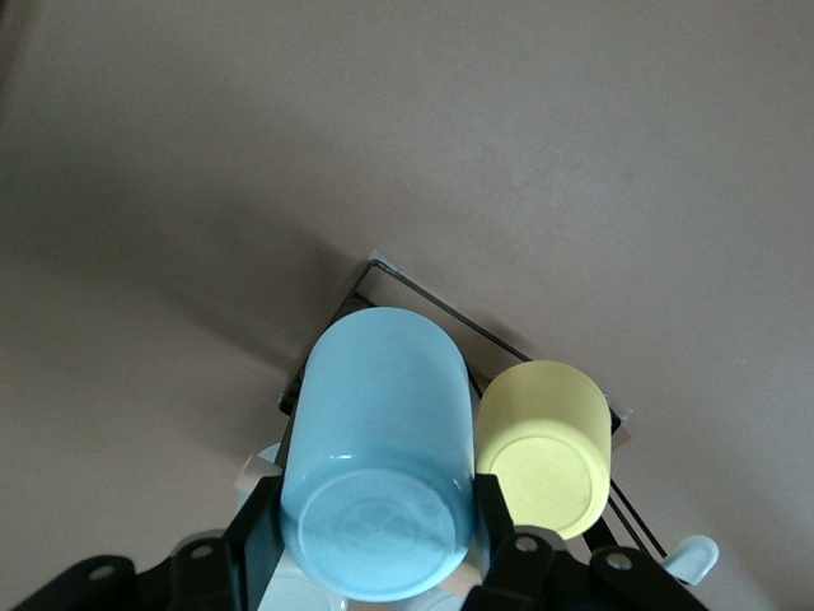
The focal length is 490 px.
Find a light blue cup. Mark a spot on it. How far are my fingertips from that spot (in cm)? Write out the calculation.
Where the fingertips would meet: pixel (380, 497), depth ≈ 16.4 cm
Light blue cup: pixel (377, 521), depth ≈ 13.2 cm
Forward = object depth - fingertip depth = 13.2 - 16.4 = -3.2 cm
Right of the fingertips ≈ 0.1 cm
Down from the fingertips ≈ -0.6 cm
Straight-line distance = √(forward² + right² + down²) = √((-3.2)² + 0.1² + (-0.6)²) = 3.3 cm
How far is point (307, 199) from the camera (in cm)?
32.4
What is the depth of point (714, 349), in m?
0.38
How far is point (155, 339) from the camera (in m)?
0.35
